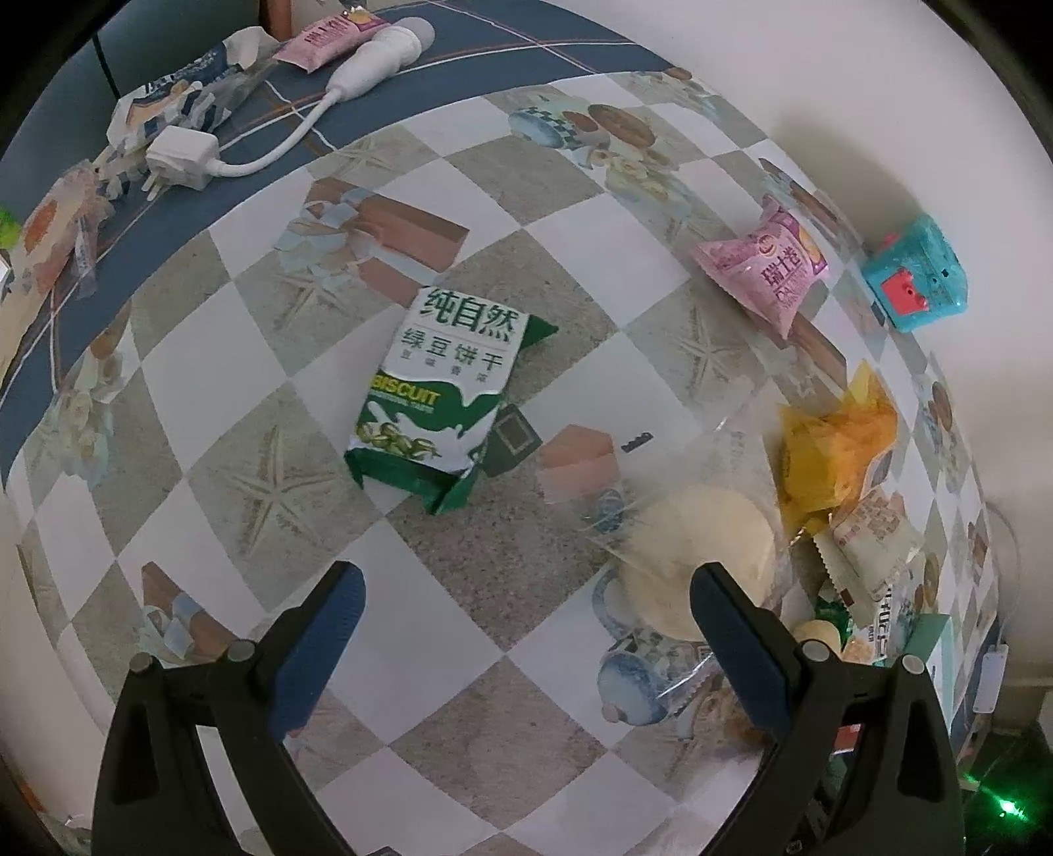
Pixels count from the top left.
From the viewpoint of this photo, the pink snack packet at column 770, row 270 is 0.155 m away.
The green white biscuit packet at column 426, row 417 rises 0.027 m from the table.
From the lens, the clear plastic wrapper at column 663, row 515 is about 0.129 m away.
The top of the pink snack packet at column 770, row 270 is 0.038 m above the table.
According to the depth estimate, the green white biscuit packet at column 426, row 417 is 0.120 m from the camera.
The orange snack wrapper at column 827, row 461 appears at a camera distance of 0.135 m.
